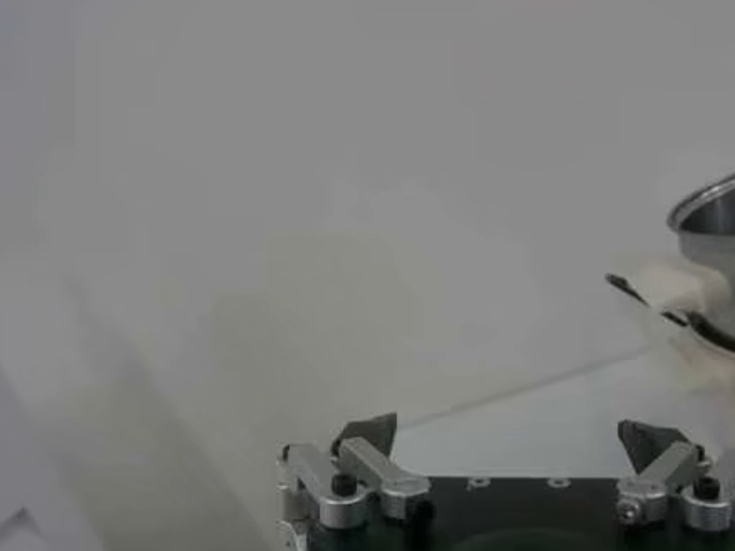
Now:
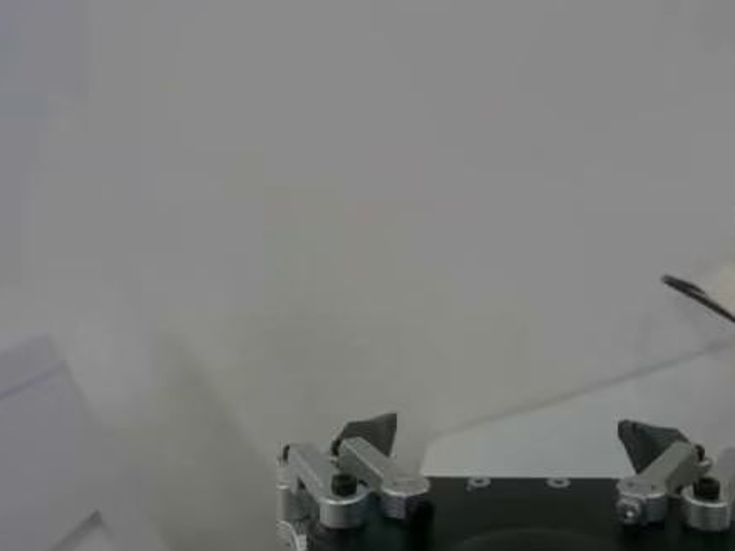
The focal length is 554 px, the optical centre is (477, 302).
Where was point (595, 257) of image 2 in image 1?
[542, 255]
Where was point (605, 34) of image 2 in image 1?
[554, 38]
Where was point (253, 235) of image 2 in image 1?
[198, 226]
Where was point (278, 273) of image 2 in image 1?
[224, 266]
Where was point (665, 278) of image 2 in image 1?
[608, 277]
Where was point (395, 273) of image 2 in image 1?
[344, 268]
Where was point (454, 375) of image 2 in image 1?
[402, 371]
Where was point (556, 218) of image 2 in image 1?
[505, 216]
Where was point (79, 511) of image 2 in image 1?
[4, 510]
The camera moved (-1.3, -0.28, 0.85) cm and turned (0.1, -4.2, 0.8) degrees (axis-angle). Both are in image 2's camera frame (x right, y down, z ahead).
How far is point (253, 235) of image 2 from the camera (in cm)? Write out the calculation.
Match in image 1: (198, 226)
Lens distortion: small
Without the rotation = (198, 226) rotated by (-0.1, 4.2, -0.8) degrees = (246, 233)
Disparity in x = 246 - 253 = -7 px, too small to triangulate
Estimated depth: about 63.9 cm
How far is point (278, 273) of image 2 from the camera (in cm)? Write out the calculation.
Match in image 1: (224, 266)
Lens distortion: small
Without the rotation = (224, 266) rotated by (-0.1, 4.2, -0.8) degrees = (271, 271)
Disparity in x = 271 - 278 = -7 px, too small to triangulate
Estimated depth: about 64.9 cm
